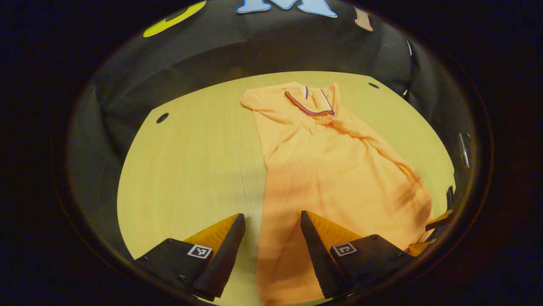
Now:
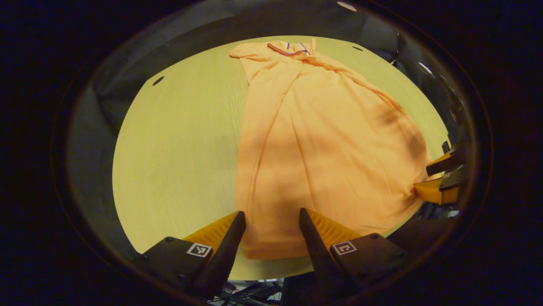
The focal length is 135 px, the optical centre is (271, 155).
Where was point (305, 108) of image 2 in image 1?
[329, 207]
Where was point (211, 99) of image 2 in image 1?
[221, 179]
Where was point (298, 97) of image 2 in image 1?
[322, 192]
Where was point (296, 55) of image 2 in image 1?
[320, 117]
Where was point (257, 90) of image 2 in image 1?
[276, 179]
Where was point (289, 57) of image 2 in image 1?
[311, 117]
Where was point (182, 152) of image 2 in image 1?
hidden
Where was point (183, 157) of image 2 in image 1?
hidden
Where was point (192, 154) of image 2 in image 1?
hidden
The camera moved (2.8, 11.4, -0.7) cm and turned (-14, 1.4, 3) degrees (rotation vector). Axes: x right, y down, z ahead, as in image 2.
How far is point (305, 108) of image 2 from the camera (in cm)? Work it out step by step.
Match in image 1: (329, 207)
Lens distortion: too large to triangulate
Estimated depth ≈ 18.5 cm
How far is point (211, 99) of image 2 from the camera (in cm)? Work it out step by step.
Match in image 1: (221, 179)
Lens distortion: too large to triangulate
Estimated depth ≈ 21.2 cm
